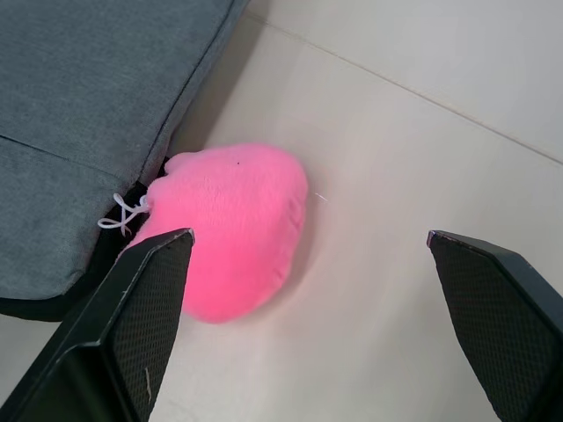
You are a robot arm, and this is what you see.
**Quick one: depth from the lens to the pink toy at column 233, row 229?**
162mm.

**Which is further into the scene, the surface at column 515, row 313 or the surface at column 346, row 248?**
The surface at column 346, row 248.

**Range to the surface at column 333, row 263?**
186mm.

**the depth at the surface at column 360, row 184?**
202mm.

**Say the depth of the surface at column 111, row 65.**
195mm.

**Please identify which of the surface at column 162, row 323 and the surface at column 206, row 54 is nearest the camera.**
The surface at column 162, row 323.

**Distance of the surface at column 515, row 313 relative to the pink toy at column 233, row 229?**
117mm.

